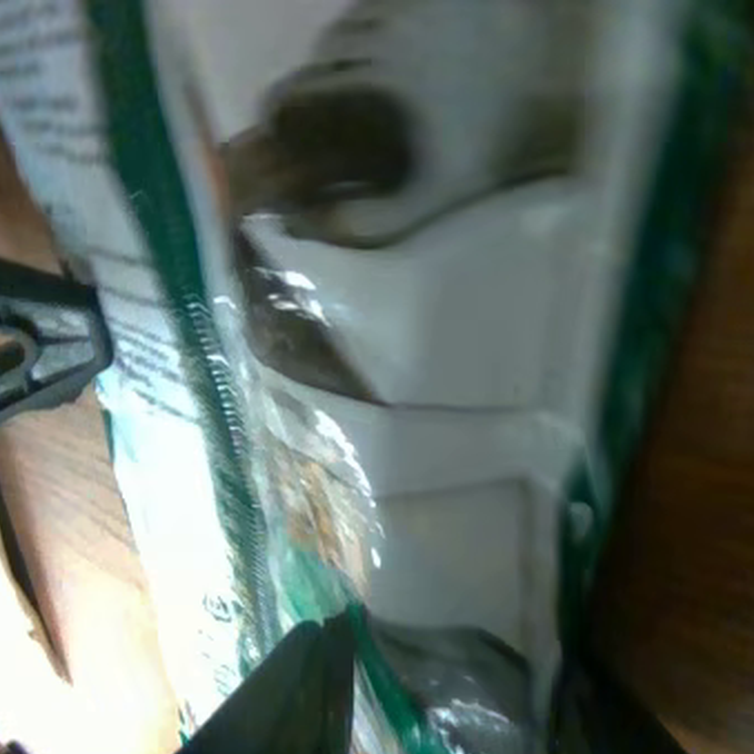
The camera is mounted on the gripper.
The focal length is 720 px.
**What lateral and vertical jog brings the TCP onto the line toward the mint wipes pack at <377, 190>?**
Go 0.6 centimetres to the left and 5.9 centimetres up.

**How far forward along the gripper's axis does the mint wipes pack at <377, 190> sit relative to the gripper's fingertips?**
Approx. 1.0 centimetres.

